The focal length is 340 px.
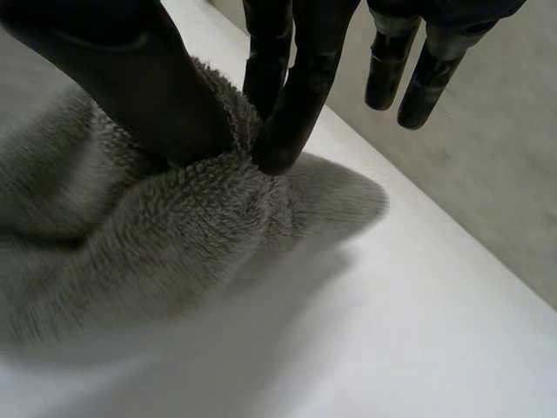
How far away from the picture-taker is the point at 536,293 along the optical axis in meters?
0.58

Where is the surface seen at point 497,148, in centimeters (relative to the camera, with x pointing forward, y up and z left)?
(59.2, 10.0, -38.6)

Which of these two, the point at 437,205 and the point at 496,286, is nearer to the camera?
the point at 496,286

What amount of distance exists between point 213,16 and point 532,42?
0.67 meters

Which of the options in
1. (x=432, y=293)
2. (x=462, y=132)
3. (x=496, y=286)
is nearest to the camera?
(x=432, y=293)

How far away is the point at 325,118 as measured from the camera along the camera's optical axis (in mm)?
672

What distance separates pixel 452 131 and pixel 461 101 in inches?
2.18

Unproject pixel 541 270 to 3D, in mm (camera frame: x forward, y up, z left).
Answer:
(570, -108, -447)

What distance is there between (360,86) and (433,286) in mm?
489

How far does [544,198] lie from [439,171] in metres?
0.17

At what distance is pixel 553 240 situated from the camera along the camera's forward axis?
55.8 cm

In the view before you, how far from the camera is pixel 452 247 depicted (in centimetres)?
51.0

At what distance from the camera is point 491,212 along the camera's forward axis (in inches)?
23.89

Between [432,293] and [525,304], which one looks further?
[525,304]

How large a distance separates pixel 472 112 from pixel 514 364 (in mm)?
430

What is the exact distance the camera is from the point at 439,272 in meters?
0.42

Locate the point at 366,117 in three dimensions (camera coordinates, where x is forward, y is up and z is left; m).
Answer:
(0.728, 0.189, -0.194)

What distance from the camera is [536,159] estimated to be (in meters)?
0.56

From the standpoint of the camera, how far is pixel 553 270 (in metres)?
0.56

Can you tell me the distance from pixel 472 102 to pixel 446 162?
0.371 feet

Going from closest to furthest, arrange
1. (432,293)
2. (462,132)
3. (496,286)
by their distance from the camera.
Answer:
(432,293) < (496,286) < (462,132)

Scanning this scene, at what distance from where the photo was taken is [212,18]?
2.686 ft

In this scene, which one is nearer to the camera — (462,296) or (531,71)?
(462,296)
